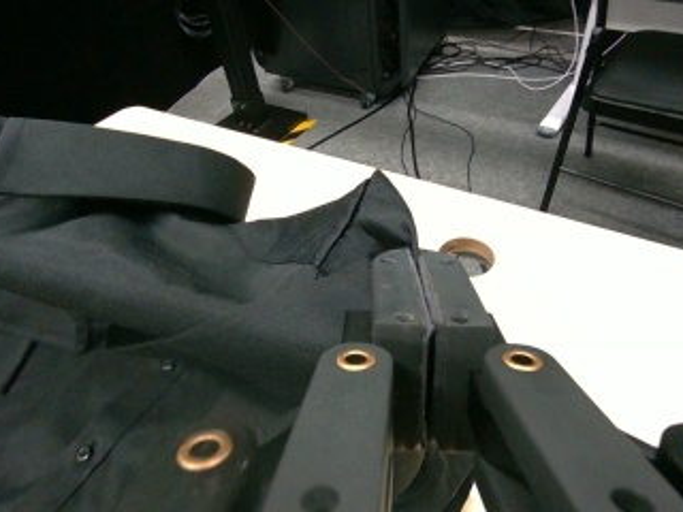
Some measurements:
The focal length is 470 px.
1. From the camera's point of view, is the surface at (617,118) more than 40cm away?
yes
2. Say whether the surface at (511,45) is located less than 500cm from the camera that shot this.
yes
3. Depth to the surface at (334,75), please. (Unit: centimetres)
The z-distance from the camera to the surface at (334,75) is 185.0cm.
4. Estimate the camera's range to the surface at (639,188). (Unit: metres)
The distance between the lens and the surface at (639,188) is 1.340m.
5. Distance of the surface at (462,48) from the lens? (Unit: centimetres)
The surface at (462,48) lies at roughly 214.2cm from the camera.
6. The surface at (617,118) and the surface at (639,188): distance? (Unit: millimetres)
The distance from the surface at (617,118) to the surface at (639,188) is 472mm.
